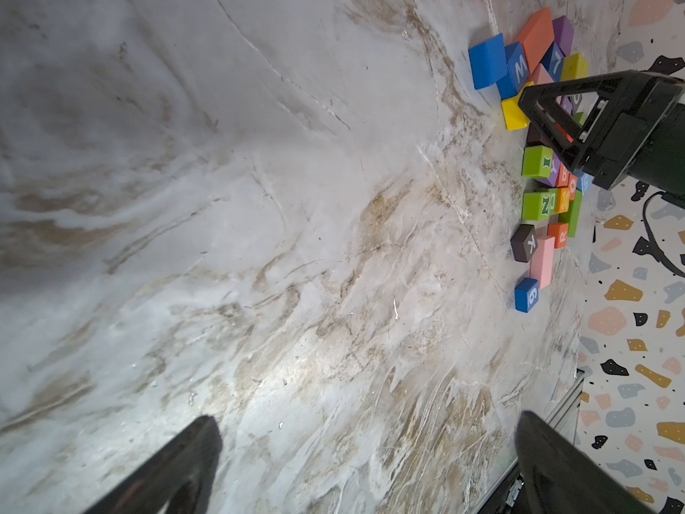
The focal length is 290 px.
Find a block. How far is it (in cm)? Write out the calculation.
Location: (487, 60)
Endpoints: (470, 64), (505, 59)
Apparent size = sqrt((505 - 470)**2 + (64 - 59)**2) = 35 px
Real size ~ 2.9 cm
Distance = focal length * real size / apparent size = 290 * 2.9 / 35 = 24.0 cm
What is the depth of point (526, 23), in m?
0.274
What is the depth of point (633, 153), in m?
0.198
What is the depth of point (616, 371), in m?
0.573
